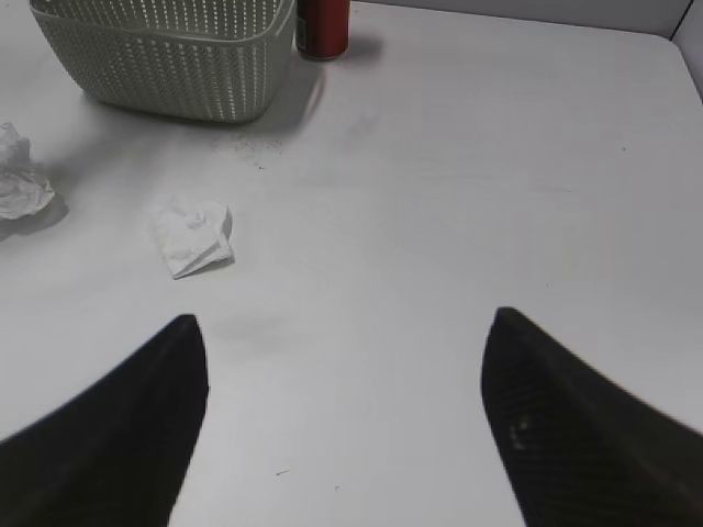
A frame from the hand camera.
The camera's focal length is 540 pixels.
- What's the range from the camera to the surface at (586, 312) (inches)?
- 14.1 in
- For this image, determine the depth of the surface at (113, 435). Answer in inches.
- 3.0 in
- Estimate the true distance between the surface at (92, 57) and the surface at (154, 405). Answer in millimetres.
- 420 mm
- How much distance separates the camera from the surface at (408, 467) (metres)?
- 0.299 m
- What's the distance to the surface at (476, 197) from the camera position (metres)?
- 0.419 m
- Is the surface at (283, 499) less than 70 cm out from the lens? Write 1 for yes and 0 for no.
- 1
